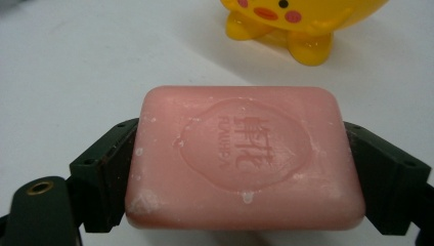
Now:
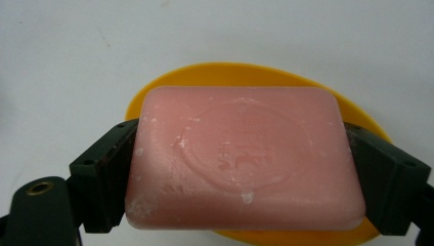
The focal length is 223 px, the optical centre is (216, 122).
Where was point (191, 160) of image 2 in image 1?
moved
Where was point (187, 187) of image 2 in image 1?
moved
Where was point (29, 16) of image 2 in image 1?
out of view
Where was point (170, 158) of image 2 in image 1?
moved
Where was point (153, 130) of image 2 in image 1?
moved
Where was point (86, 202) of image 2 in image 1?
on the gripper
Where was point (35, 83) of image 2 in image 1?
out of view
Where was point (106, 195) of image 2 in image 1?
on the gripper
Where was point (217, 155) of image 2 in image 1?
moved
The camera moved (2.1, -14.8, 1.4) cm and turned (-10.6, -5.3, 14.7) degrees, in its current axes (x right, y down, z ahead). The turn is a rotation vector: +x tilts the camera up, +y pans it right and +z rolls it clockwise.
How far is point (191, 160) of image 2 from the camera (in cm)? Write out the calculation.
Same point in image 1: it moved, so can't triangulate
Depth ≈ 7.3 cm
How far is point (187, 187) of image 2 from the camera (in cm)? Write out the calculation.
Same point in image 1: it moved, so can't triangulate
Depth ≈ 6.9 cm
